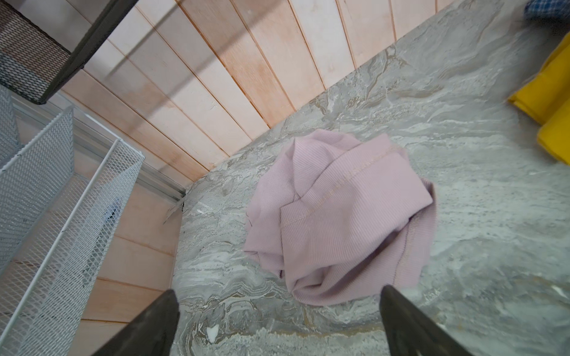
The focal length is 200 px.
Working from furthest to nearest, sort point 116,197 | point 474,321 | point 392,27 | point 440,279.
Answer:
point 392,27 > point 116,197 > point 440,279 > point 474,321

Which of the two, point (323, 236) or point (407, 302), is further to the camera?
point (323, 236)

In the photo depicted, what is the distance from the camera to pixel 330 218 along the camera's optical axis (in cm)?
18.0

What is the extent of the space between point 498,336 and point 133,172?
17.26 inches

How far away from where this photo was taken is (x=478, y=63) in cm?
25.9

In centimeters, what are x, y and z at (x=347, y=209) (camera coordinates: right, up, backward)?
(4.9, -2.4, -16.3)

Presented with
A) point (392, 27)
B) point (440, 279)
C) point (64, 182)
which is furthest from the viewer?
point (392, 27)

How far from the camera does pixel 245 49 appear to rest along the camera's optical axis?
1.154 feet

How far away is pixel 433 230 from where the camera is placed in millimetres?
171

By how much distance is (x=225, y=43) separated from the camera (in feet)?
1.120

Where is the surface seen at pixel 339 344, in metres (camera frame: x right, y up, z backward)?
(0.050, -0.144, -0.187)

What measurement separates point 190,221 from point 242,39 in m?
0.329

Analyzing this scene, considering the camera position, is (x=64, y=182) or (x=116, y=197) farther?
(x=64, y=182)

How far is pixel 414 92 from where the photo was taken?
11.24 inches

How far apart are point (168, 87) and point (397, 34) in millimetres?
422

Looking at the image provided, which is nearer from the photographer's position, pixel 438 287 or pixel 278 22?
pixel 438 287

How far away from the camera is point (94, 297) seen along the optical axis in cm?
30.6

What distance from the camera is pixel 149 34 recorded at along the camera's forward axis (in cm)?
31.4

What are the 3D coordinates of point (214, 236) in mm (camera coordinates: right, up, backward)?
(-123, -96, -349)

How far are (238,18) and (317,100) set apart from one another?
0.179 m

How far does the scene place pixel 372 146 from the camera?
0.168m

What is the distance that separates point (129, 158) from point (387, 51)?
1.490ft

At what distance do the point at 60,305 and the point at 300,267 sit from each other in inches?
9.37
